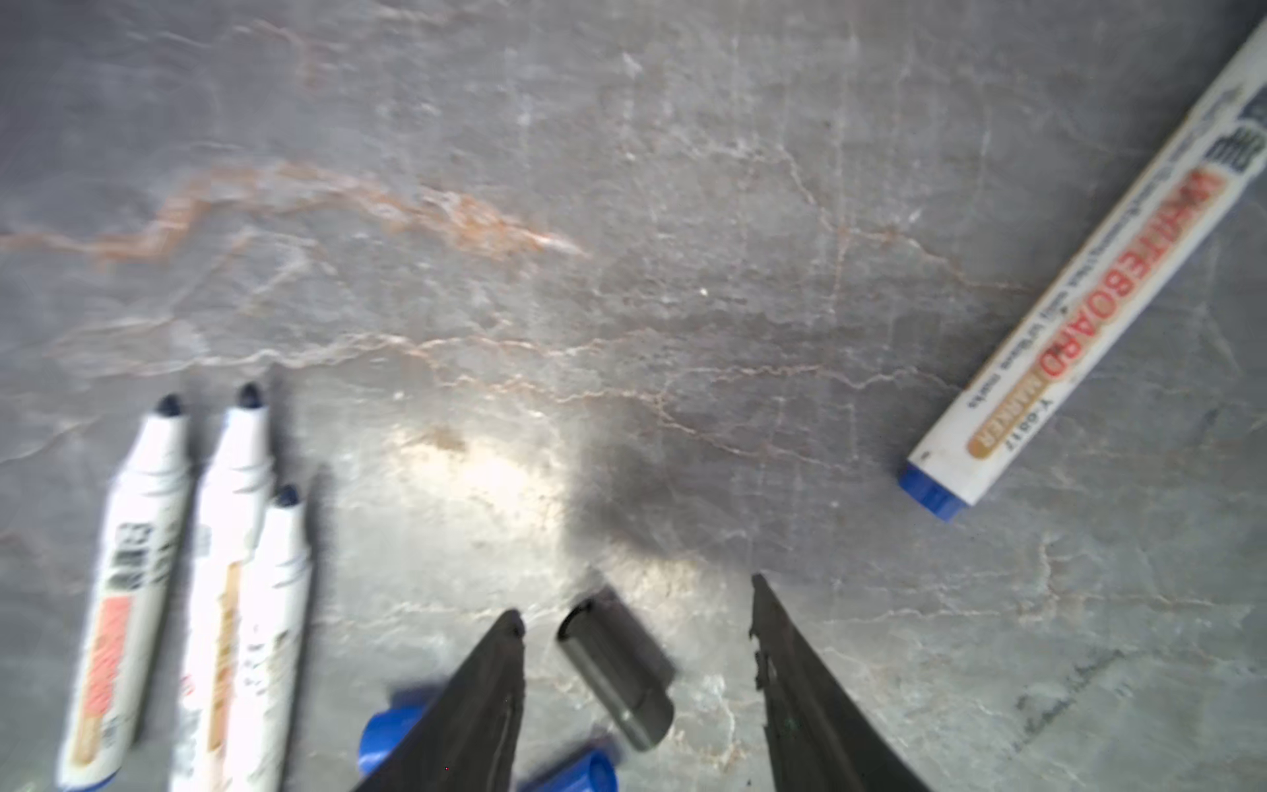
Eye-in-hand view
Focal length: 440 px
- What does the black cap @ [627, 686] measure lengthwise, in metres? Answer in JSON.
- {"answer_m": 0.039}
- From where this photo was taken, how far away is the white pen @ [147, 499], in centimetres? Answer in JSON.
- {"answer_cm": 11.1}
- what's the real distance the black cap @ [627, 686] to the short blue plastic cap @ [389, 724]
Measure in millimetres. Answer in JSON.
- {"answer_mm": 68}
